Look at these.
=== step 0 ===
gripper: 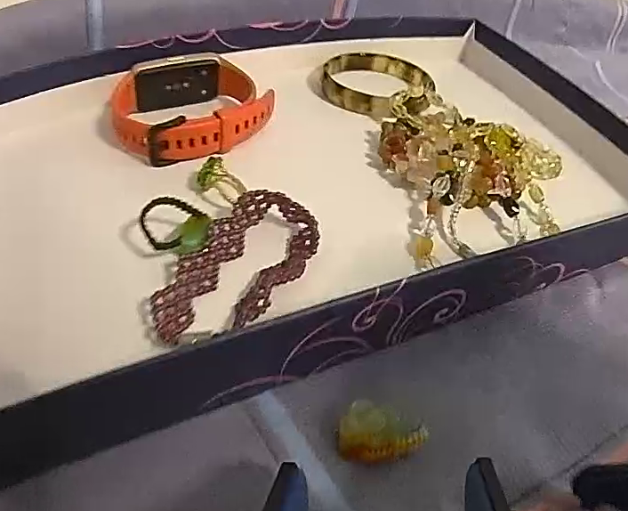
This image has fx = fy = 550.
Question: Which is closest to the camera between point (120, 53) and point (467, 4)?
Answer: Point (120, 53).

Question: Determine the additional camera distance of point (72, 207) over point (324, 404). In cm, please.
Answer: 5.1 centimeters.

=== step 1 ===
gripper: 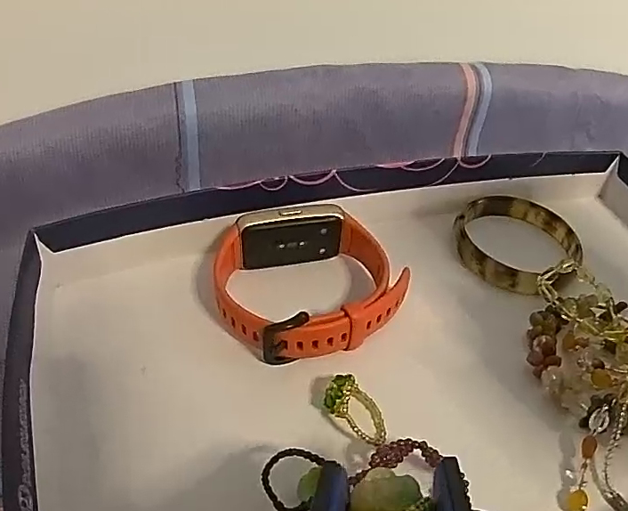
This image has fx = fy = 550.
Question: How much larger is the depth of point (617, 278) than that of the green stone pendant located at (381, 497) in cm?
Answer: 12.0 centimeters.

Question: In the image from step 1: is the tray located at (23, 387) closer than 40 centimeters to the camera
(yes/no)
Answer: Yes.

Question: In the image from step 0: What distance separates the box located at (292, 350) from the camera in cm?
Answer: 14.1 centimeters.

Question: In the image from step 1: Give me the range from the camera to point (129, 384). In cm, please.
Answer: 18.0 centimeters.

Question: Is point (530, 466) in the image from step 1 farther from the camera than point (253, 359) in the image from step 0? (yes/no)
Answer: Yes.

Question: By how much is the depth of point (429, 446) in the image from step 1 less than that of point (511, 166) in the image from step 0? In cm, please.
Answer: 6.1 centimeters.

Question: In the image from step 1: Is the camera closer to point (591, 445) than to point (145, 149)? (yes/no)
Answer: Yes.

